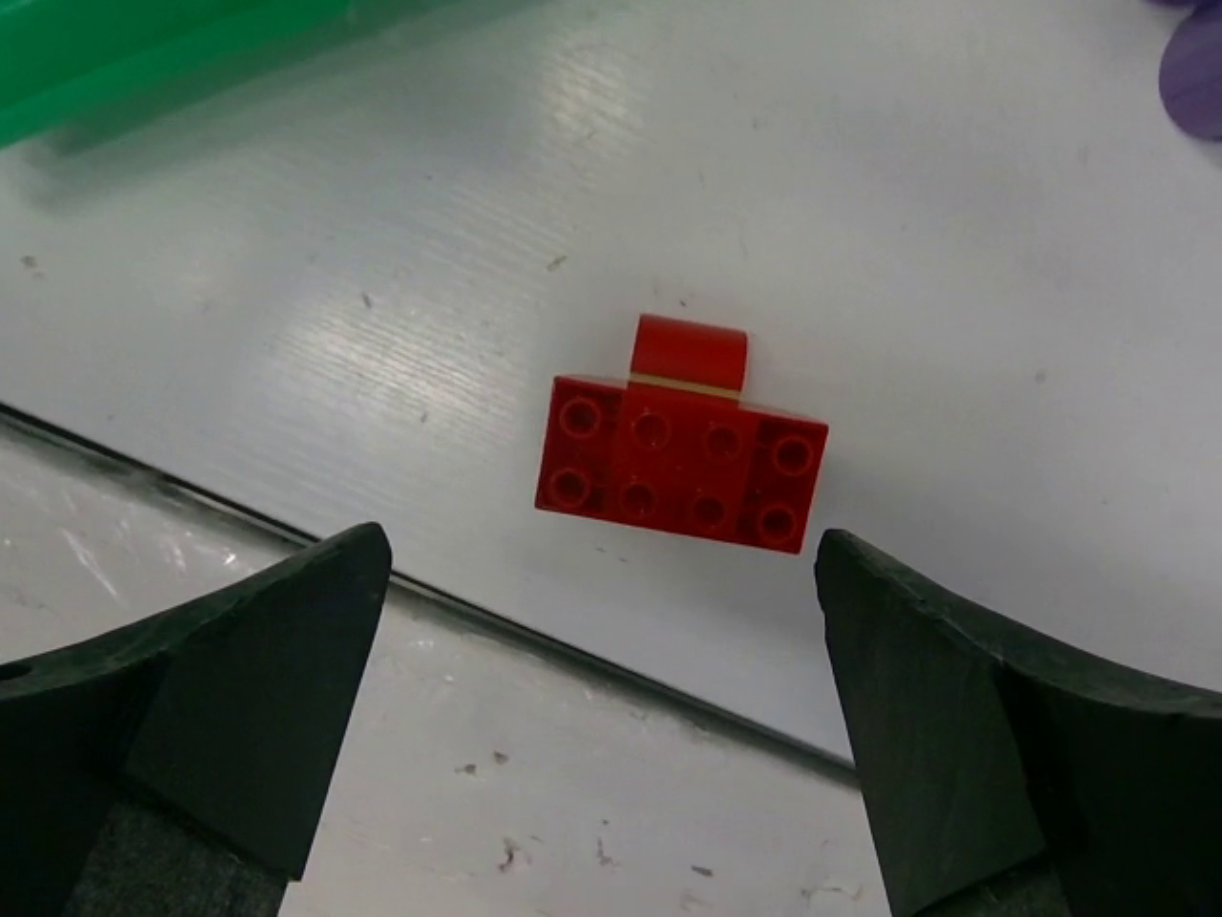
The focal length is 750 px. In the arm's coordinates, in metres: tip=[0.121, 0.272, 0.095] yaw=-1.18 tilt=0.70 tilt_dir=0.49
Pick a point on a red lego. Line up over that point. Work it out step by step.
Red lego: pixel (663, 453)
Spot straight below the gripper: (612, 515)
Gap right in the image ≈ 0.012 m
Gap up in the image ≈ 0.016 m
Image right, in the arm's axes = (cos(yaw), sin(yaw)) = (cos(-1.18), sin(-1.18)) = (0.381, -0.925)
Image up, in the arm's axes = (-sin(yaw), cos(yaw)) = (0.925, 0.381)
Move = gap right · image right + gap up · image up = 0.012 · (0.381, -0.925) + 0.016 · (0.925, 0.381) = (0.019, -0.005) m
New position = tip + move = (0.121, 0.272) + (0.019, -0.005) = (0.140, 0.267) m
Distance to move = √(0.019² + (-0.005)²) = 0.01965 m
Lined up to begin with (within 0.02 m)? 0.01965 < 0.02, so yes
